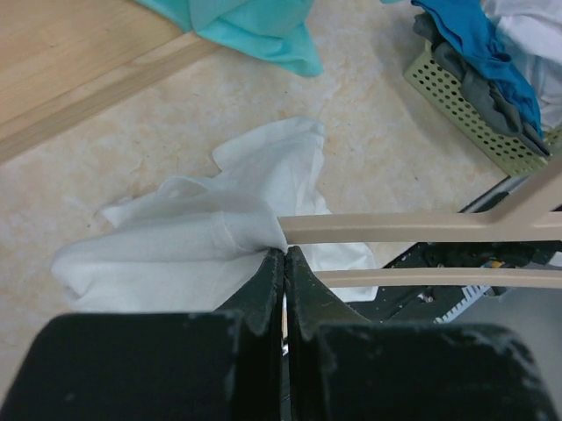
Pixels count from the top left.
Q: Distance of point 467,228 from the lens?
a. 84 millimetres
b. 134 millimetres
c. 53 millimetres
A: b
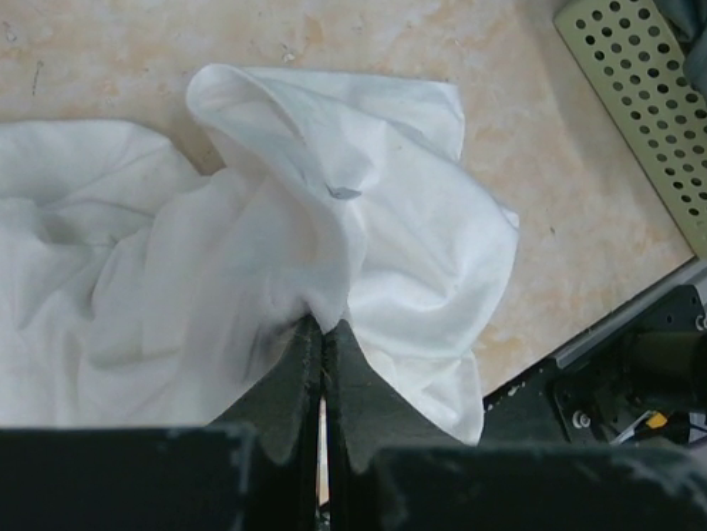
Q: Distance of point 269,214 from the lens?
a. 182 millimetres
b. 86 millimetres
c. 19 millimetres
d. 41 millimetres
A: a
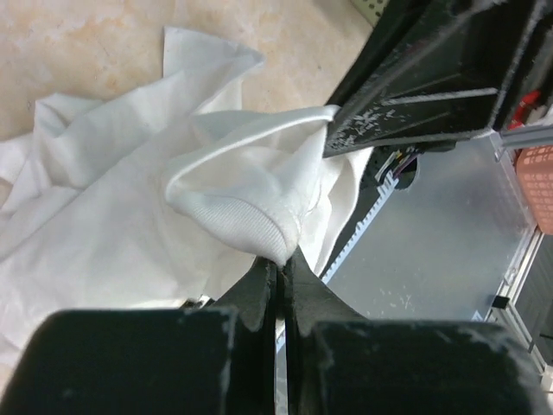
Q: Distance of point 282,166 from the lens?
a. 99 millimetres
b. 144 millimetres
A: b
